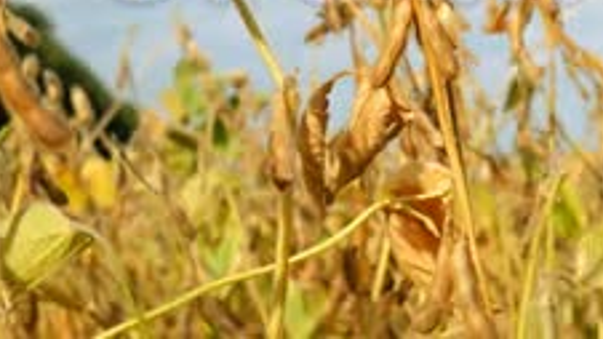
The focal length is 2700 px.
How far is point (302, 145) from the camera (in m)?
1.037
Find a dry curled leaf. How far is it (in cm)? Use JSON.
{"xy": [420, 217], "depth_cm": 110.6}
